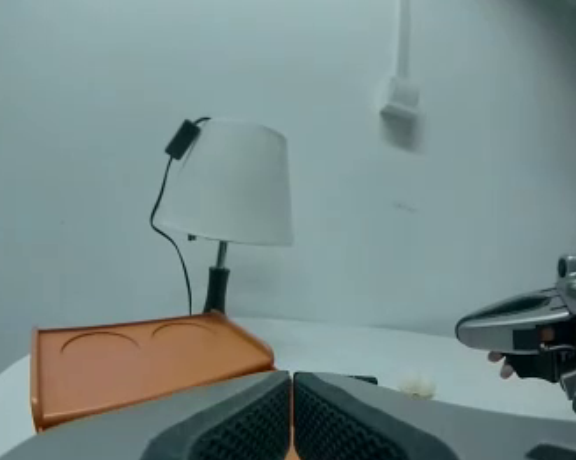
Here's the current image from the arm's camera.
Determine whether pixel (183,169) is located at a distance greater than 30 centimeters from the camera. Format: JSON
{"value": true}
Please identify which of pixel (250,199) and pixel (108,445) is nearest the camera. Format: JSON
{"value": "pixel (108,445)"}
Tell me the distance between pixel (183,169) and pixel (450,37). [cm] Format: JSON
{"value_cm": 87.4}
Pixel (281,301) is how far from the camera? [cm] Format: JSON
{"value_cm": 61.0}
Could you figure out which of pixel (350,369) and pixel (450,37) is farther away? Format: JSON
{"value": "pixel (450,37)"}
what depth is pixel (420,11) at
[cm] Format: JSON
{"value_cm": 63.2}
Give an estimate of the distance between pixel (350,369) and pixel (281,301). [cm] Format: JSON
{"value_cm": 24.0}
In the actual world, pixel (108,445) is how far from pixel (250,199)? [cm] Format: JSON
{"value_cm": 31.7}
